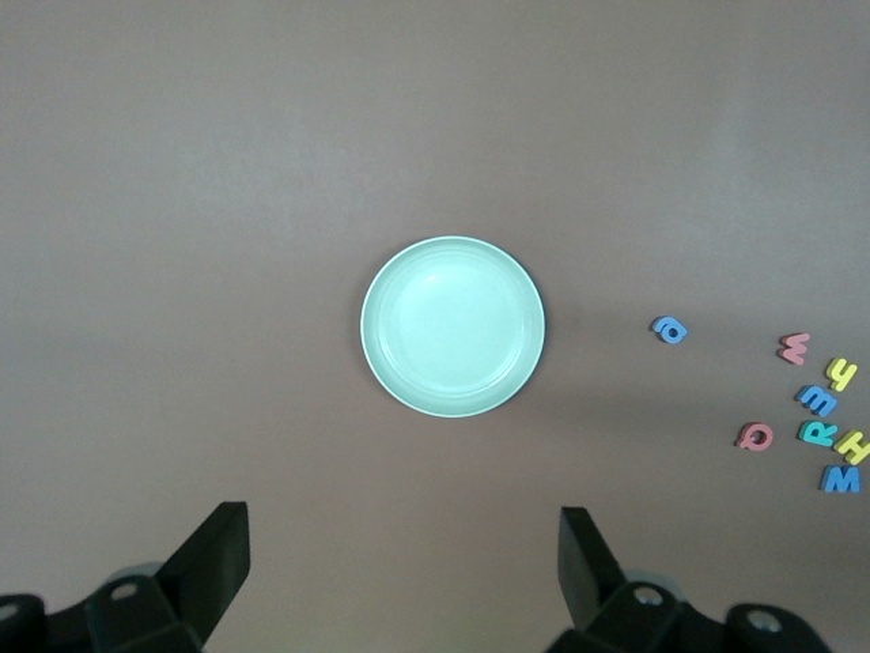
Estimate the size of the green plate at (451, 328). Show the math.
Real size ~ 20.0 cm
Edges: (360, 326), (544, 326)
Apparent size = 544 - 360 = 184 px
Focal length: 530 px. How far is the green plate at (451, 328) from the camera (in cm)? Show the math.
Distance = focal length * real size / apparent size = 530 * 20.0 / 184 = 57.6 cm
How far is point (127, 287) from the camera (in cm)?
60.4
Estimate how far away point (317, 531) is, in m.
0.644
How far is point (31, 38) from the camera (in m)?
0.563
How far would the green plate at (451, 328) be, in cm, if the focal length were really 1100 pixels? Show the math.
Distance = focal length * real size / apparent size = 1100 * 20.0 / 184 = 119.6 cm
